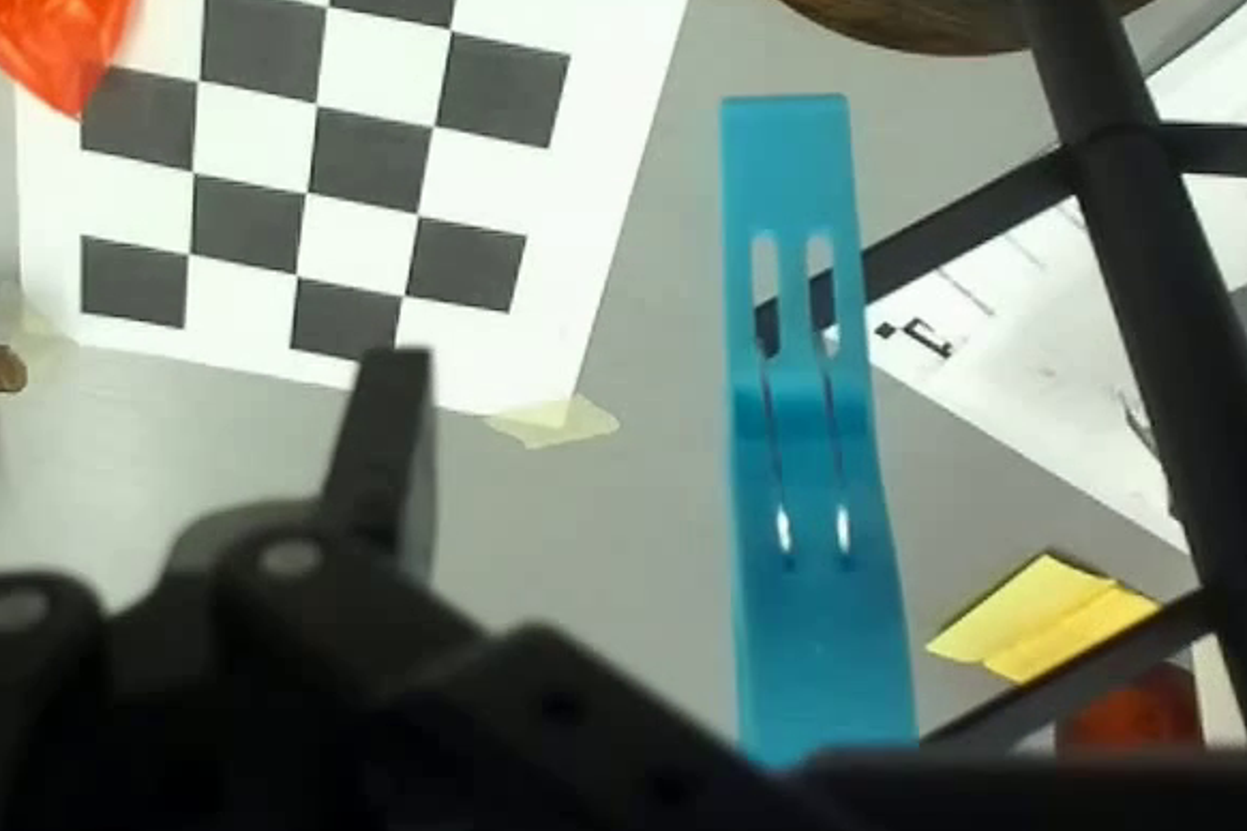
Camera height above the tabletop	424 mm
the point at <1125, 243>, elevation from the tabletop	205 mm
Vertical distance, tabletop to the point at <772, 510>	276 mm
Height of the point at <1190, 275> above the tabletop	217 mm
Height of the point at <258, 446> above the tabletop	0 mm
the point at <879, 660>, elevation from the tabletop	297 mm
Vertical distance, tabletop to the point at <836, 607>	290 mm
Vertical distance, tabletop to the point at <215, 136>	0 mm
